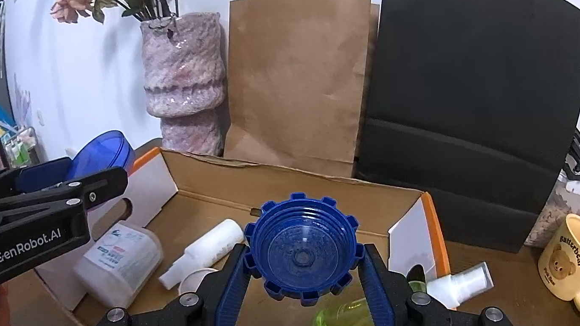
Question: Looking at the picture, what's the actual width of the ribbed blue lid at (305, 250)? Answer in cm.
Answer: 5.0

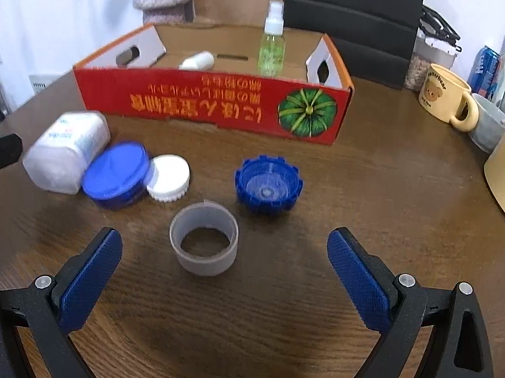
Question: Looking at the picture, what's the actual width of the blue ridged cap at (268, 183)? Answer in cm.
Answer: 5.2

